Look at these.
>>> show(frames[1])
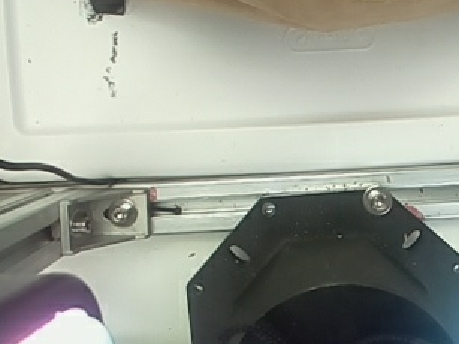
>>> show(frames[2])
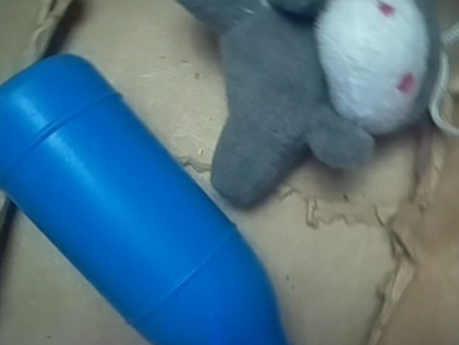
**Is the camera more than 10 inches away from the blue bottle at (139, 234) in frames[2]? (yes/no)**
no

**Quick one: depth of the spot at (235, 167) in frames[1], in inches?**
12.0

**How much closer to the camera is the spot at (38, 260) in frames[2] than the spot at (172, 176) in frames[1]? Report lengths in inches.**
6.6

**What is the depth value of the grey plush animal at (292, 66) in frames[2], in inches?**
4.8

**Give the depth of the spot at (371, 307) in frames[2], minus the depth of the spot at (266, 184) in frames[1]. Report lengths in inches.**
-6.7

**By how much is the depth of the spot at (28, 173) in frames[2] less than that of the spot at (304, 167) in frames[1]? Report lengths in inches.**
7.3

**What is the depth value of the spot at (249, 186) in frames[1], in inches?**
12.0

